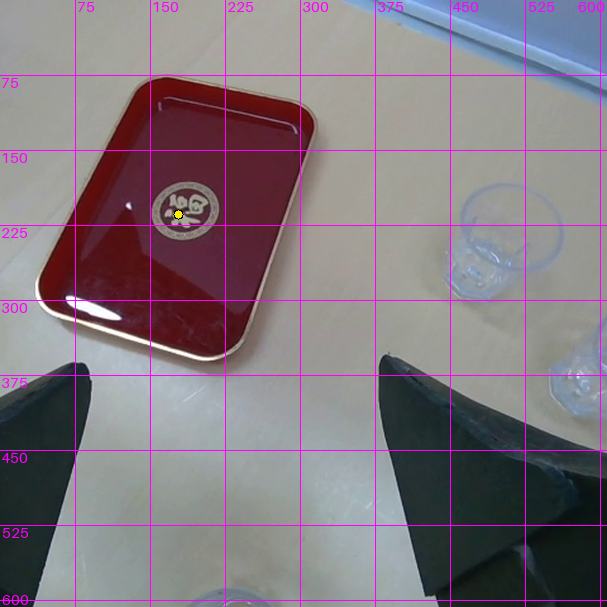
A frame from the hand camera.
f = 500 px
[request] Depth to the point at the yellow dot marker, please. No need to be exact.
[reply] 41 cm
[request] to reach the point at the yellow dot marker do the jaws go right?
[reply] no
